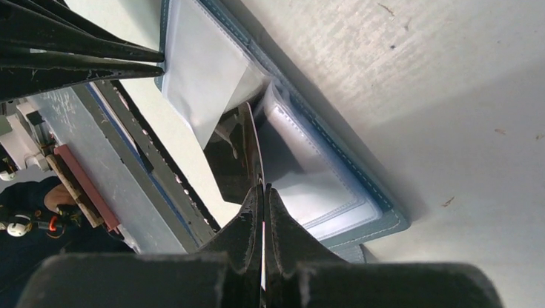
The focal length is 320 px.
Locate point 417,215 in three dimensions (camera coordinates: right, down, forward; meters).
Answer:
(0.058, 0.025, 0.129)

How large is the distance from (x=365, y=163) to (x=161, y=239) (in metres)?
0.411

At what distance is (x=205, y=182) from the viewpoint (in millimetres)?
258

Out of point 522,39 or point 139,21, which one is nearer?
point 522,39

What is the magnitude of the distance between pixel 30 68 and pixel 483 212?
0.192 meters

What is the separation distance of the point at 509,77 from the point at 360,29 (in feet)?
0.147

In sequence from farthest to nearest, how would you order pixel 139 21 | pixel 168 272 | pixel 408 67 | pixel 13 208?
pixel 13 208 → pixel 139 21 → pixel 408 67 → pixel 168 272

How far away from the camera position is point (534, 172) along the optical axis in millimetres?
92

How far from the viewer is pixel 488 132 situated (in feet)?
0.312

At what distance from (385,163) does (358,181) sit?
0.043 ft

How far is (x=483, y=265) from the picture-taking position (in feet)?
0.390

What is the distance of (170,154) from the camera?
28.3 centimetres

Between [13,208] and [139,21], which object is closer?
[139,21]

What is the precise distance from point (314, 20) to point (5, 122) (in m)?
2.073

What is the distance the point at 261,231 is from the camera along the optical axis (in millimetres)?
92

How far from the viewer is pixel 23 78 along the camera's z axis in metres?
0.140

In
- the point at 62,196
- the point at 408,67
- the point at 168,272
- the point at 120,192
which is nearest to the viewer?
the point at 168,272

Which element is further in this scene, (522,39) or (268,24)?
(268,24)

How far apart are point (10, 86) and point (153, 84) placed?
0.102 m

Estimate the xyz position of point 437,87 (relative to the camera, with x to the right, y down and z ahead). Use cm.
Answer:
(5.1, -2.0, 9.9)

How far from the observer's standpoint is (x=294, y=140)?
0.142 m

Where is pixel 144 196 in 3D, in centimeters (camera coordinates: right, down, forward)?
(-16.5, 5.5, 40.6)

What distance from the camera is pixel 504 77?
0.281 feet
